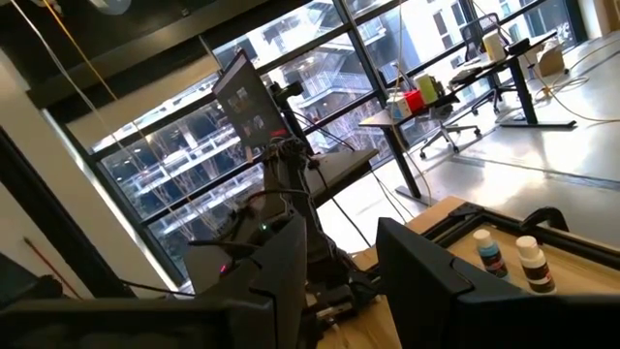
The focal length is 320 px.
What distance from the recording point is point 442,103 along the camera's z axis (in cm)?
239.0

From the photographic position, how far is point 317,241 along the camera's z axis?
65.0 centimetres

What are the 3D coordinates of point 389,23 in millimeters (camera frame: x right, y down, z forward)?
(852, -1746, 3618)

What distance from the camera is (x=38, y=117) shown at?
286.3 cm

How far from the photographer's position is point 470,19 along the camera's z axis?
3.827m

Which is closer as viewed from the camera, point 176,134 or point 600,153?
point 600,153

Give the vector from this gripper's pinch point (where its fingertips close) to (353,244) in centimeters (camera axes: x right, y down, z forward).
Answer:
(29.0, 55.9, 246.2)

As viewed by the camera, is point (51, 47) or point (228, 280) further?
point (51, 47)

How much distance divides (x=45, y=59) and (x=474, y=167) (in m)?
4.095

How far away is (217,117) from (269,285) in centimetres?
361.9

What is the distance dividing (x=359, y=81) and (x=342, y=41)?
0.499m

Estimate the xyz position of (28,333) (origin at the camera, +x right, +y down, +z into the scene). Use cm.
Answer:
(-3.2, 1.8, 3.5)

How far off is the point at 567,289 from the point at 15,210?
3.979 metres

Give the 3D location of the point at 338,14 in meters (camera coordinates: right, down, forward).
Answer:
(0.252, -1.825, 3.555)

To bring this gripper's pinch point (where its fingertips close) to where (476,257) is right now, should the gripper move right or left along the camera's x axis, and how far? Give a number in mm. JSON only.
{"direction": "right", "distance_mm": 315}

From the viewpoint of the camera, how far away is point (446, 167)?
3.097 m

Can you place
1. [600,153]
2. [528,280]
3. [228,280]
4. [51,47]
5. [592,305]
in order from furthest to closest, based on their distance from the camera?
[51,47] → [600,153] → [528,280] → [228,280] → [592,305]

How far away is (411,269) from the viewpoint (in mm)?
75

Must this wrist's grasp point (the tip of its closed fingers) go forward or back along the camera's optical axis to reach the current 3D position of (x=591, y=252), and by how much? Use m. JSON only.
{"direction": "forward", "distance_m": 0.396}

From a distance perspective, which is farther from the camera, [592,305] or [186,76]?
[186,76]

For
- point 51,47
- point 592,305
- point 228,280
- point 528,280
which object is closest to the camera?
point 592,305

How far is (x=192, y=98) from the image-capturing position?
336.6 cm

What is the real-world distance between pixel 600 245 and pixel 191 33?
3.539 m

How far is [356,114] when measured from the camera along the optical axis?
3741 millimetres

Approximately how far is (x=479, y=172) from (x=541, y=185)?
60.2cm

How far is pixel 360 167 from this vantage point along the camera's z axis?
3.757 ft

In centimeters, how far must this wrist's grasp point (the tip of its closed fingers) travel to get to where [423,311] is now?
4.3
